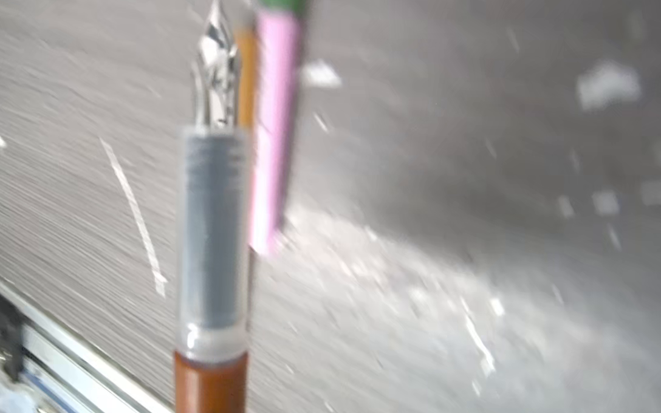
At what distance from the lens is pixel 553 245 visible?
0.141m

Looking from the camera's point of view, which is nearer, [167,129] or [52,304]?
[167,129]

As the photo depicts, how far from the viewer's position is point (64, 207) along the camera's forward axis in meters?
0.202

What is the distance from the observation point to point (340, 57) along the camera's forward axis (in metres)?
0.144

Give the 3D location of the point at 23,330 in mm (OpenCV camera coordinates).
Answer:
(-219, 84, 243)

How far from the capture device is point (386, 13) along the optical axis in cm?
13.7

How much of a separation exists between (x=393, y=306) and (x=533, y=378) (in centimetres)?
4.5

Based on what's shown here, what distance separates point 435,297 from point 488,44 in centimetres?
7.4

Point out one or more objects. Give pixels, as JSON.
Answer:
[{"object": "brown pen", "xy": [209, 400]}]

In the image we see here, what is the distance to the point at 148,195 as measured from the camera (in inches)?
7.14

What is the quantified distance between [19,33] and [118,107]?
7.7 cm

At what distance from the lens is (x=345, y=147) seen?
151 mm

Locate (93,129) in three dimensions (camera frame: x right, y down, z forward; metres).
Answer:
(-0.117, -0.037, 0.183)

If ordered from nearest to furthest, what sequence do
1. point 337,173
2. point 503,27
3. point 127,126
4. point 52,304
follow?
point 503,27, point 337,173, point 127,126, point 52,304

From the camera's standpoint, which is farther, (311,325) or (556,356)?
(311,325)

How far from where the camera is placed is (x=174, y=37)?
15.9cm

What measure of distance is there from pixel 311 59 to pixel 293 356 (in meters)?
0.113

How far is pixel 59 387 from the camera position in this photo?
24.7 centimetres
